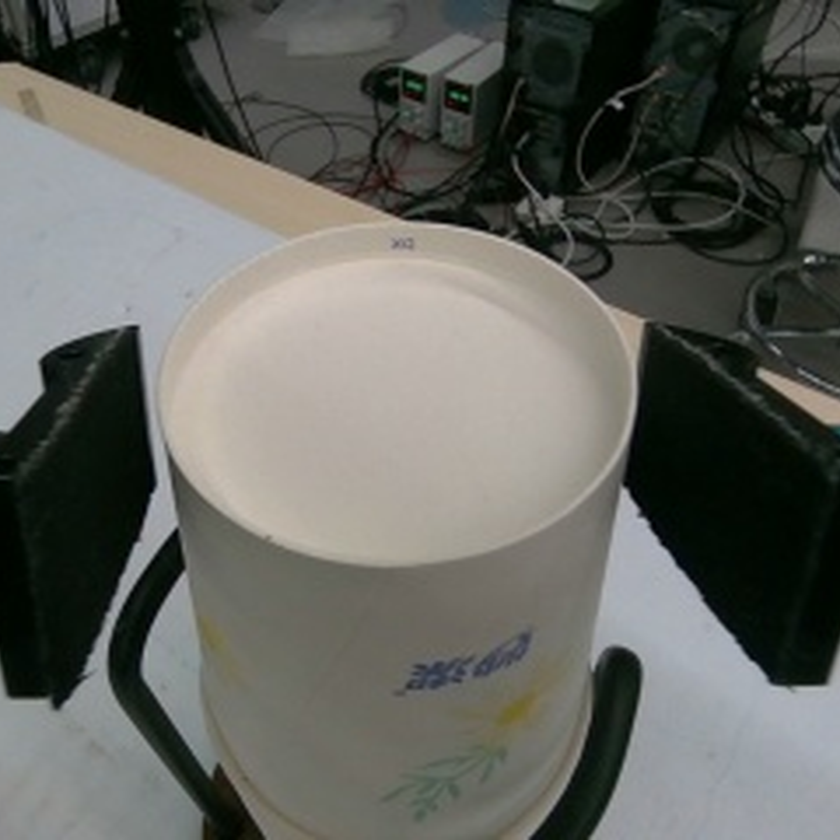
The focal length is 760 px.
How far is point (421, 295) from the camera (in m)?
0.111
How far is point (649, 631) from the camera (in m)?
0.263
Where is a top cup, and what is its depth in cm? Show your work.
Pixel: (393, 376)
Edge pixels: (180, 530), (610, 530)
Span in the image = 610 - 180 = 430 px
Actual span: about 5.2 cm
Distance from the camera = focal length * actual span / span in the image = 760 * 5.2 / 430 = 9.2 cm
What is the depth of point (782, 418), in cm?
8.1
